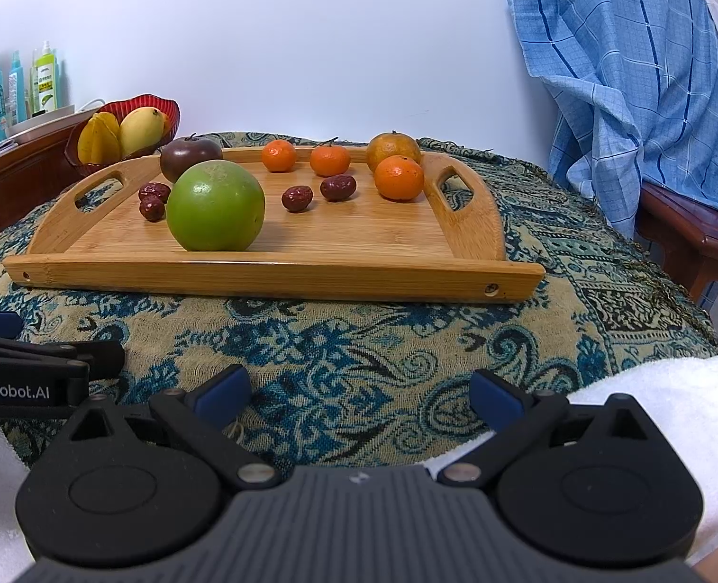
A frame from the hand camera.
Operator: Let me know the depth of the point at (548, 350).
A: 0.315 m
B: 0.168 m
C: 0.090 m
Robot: B
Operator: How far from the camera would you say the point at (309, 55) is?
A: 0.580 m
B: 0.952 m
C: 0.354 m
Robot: A
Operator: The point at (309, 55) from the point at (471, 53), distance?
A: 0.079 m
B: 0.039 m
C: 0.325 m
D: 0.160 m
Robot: C
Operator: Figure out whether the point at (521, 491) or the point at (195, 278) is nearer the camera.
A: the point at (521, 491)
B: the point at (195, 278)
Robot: A
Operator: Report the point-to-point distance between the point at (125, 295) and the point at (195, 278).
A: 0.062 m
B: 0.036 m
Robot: A
